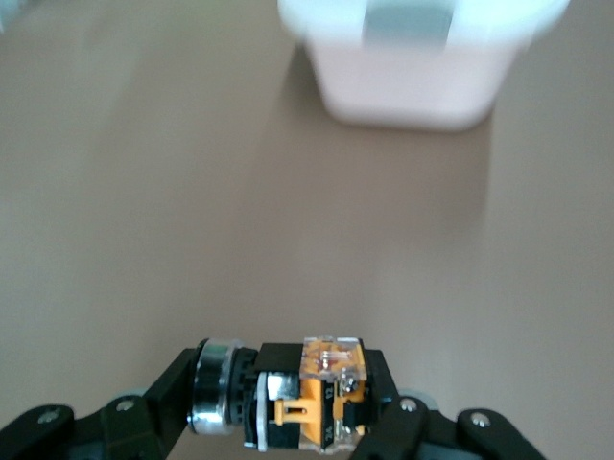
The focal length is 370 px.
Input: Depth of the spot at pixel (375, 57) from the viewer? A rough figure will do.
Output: 13 inches
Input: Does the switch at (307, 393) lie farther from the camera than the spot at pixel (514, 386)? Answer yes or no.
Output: no
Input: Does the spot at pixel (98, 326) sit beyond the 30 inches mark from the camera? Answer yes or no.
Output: no
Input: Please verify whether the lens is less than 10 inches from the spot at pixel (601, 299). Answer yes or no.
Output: no
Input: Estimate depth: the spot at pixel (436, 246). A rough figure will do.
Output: 14 inches
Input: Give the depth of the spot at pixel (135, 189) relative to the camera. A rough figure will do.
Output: 18 inches
